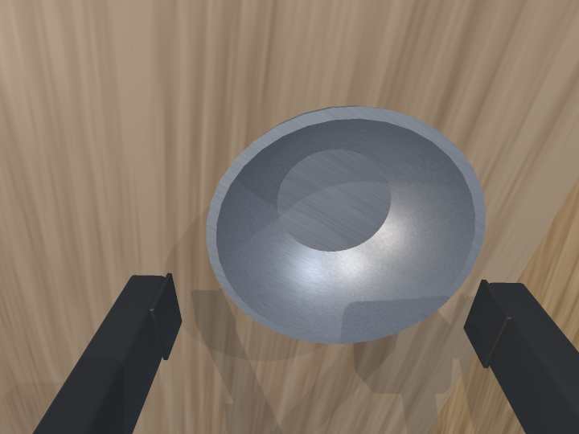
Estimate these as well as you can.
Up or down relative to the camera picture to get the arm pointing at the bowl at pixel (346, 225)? Nudge it up.
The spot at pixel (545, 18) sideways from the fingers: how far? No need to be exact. Around 65 mm right.
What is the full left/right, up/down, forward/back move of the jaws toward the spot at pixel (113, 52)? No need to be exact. To get to the spot at pixel (113, 52): 69 mm left, 75 mm up and 31 mm forward.
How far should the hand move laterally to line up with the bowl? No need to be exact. Maybe 10 mm right.
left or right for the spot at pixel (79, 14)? Left, judging by the image.
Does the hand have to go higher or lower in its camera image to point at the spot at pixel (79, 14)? It's up.
